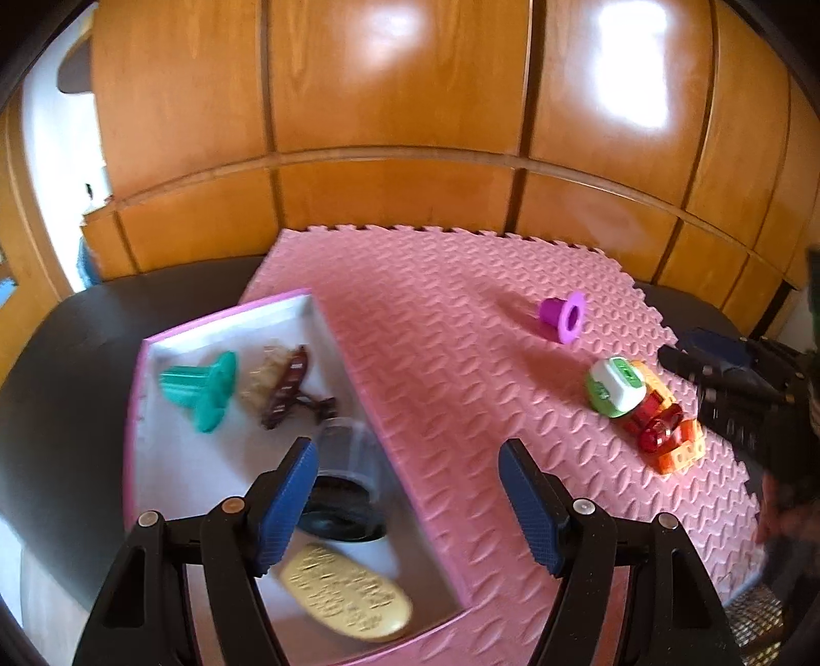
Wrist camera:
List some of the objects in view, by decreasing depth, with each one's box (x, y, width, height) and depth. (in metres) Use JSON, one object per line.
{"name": "pink foam mat", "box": [242, 227, 521, 439], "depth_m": 0.295}
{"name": "purple plastic spool", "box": [539, 292, 47, 52], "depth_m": 0.287}
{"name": "orange plastic block", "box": [630, 360, 46, 51], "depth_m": 0.244}
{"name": "red plastic toy", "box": [638, 403, 45, 51], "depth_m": 0.207}
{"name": "green plastic plunger", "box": [159, 351, 78, 82], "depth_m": 0.198}
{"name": "beige plastic toy", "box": [240, 341, 53, 73], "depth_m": 0.188}
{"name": "yellow oval soap bar", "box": [279, 544, 133, 98], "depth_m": 0.124}

